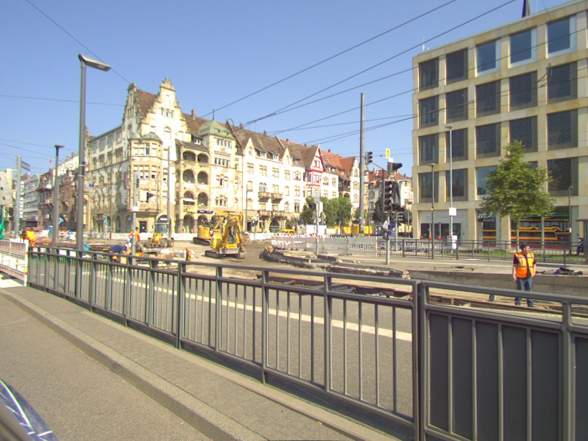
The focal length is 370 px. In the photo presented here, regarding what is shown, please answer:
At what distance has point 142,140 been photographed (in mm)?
57202

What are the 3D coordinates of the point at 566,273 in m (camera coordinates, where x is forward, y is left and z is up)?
(10.26, -7.81, -1.49)

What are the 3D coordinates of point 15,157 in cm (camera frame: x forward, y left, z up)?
(1115, 825, 181)

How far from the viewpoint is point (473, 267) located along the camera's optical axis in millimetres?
13783

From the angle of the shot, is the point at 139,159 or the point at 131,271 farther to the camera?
the point at 139,159

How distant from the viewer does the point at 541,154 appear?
1156 inches

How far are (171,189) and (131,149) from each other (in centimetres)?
818

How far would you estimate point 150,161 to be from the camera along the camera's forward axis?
57.4 meters

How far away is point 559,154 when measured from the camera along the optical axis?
28450mm

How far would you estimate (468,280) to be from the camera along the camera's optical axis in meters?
12.3

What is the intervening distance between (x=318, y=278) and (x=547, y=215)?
62.1 ft

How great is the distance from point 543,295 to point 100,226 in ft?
237

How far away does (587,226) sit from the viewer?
22.8 metres

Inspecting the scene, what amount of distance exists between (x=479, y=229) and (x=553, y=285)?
24243mm

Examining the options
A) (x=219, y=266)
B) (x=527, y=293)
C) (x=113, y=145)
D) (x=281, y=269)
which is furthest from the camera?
(x=113, y=145)

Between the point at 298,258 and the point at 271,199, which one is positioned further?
the point at 271,199

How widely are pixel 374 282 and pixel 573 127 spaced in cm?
2495

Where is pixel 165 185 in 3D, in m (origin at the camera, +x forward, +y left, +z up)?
(60.10, 20.75, 5.53)

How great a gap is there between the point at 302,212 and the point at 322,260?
60.9 metres

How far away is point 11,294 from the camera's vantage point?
7.54 meters

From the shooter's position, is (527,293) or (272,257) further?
(272,257)

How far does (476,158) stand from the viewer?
32916mm

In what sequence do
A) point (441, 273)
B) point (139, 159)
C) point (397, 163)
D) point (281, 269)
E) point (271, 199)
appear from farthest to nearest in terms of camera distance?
point (271, 199), point (139, 159), point (281, 269), point (397, 163), point (441, 273)
